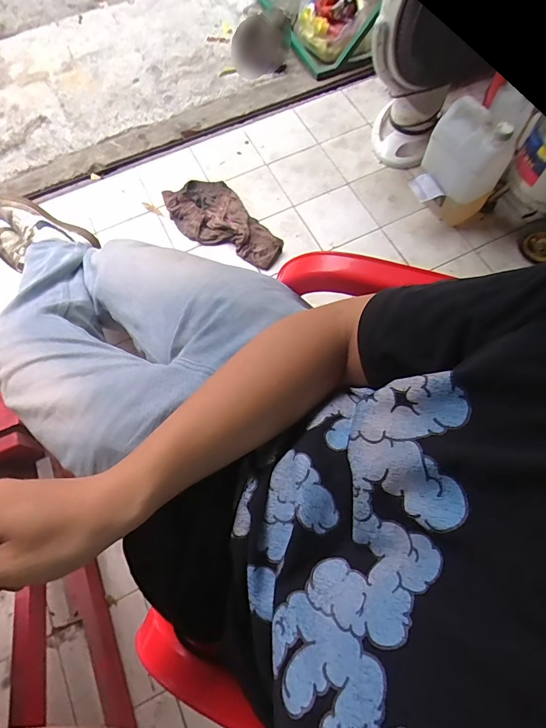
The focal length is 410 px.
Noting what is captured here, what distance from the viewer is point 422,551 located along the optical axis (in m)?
0.260

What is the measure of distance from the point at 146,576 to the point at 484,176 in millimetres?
1217

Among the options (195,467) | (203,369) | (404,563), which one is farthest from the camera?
(203,369)

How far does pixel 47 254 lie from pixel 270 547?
35.41 inches

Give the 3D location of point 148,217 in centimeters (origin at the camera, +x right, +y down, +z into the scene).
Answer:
(-41.0, -48.2, 134.0)

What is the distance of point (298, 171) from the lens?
135.9cm

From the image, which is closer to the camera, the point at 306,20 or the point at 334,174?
the point at 334,174

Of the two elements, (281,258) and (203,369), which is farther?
(281,258)

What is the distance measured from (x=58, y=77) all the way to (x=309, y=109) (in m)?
1.152

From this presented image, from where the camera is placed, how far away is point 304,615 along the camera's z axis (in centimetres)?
27.7

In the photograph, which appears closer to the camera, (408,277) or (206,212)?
(408,277)

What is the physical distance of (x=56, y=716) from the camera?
2.707ft

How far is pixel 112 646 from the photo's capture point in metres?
0.842

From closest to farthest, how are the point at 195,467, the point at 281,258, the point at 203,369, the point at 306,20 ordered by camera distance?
the point at 195,467 < the point at 203,369 < the point at 281,258 < the point at 306,20

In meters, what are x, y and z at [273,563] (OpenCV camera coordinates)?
(0.001, 0.162, 0.331)

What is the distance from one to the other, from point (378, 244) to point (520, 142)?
1.415 ft

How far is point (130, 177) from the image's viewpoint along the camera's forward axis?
133.7 cm

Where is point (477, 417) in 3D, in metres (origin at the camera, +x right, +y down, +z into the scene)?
(0.127, 0.033, 0.252)

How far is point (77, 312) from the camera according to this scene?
77.8 cm

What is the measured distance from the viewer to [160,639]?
1.355 feet

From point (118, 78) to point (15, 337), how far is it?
5.271 ft

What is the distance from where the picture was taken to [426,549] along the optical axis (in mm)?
256

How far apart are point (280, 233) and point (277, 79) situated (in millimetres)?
797
